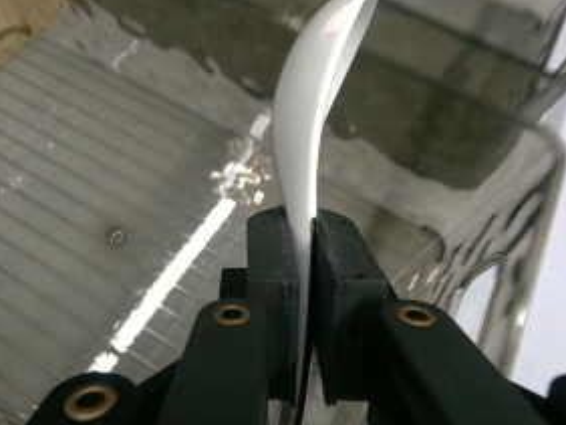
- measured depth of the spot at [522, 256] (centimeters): 12
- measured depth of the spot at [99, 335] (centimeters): 17
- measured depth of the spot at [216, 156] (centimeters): 21
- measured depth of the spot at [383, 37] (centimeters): 16
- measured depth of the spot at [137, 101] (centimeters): 22
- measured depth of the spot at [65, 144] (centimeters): 20
